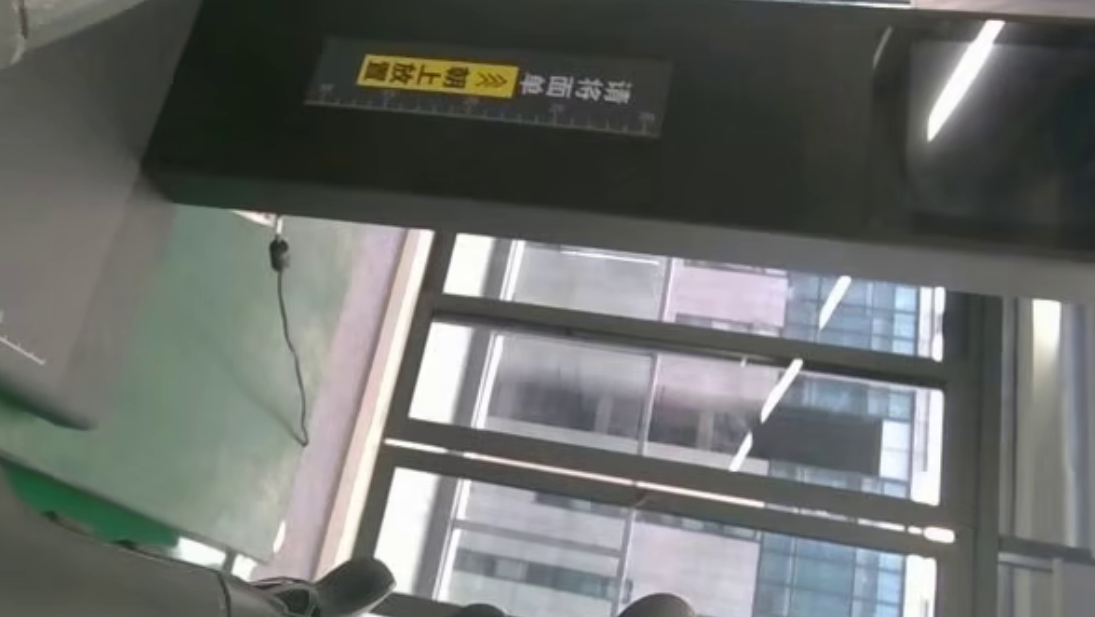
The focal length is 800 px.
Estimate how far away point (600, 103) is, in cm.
42.1
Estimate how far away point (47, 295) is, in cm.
40.1
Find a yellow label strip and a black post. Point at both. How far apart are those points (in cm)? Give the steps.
Yellow label strip: at (494, 84), depth ≈ 43.4 cm
Black post: at (742, 123), depth ≈ 40.7 cm
Offset in the image plane ≈ 13.0 cm
Depth offset = 43.4 - 40.7 = 2.7 cm
Total distance = √(offset in the image plane² + depth offset²) = √(13.0² + 2.7²) = 13.3 cm
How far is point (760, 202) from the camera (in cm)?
39.5
